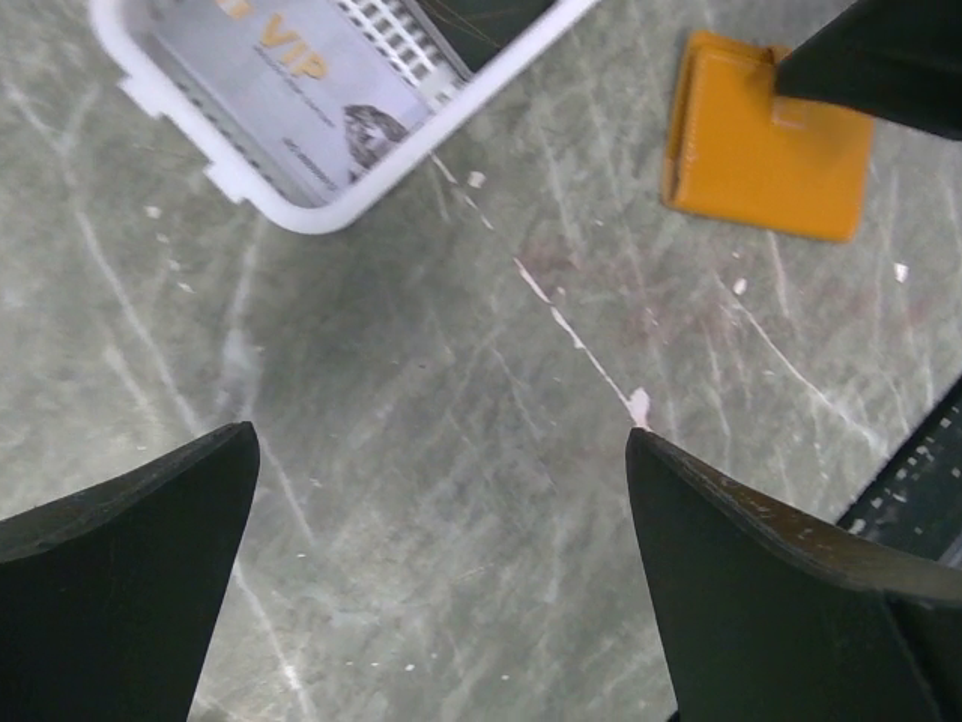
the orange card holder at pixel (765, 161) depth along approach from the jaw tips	7 inches
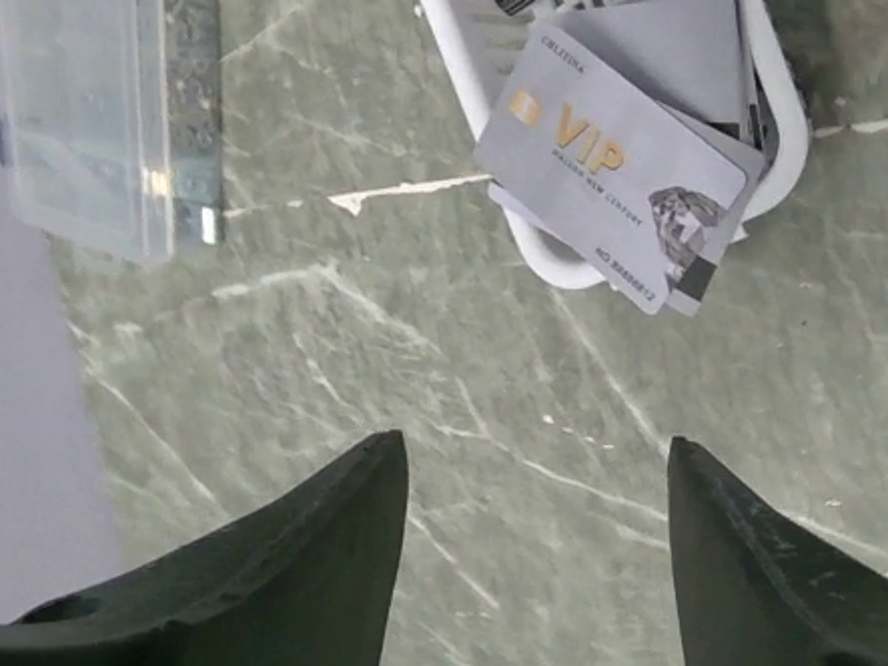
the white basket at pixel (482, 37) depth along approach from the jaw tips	8 inches
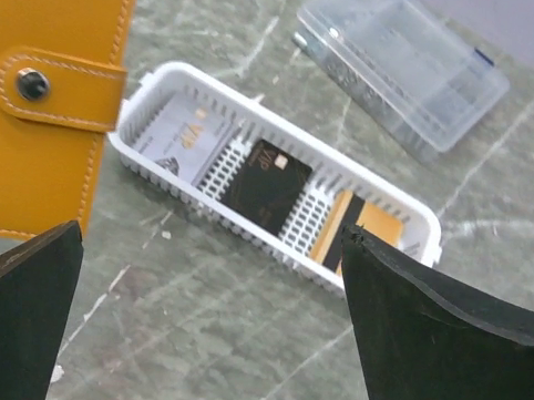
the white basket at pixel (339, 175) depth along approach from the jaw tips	7 inches
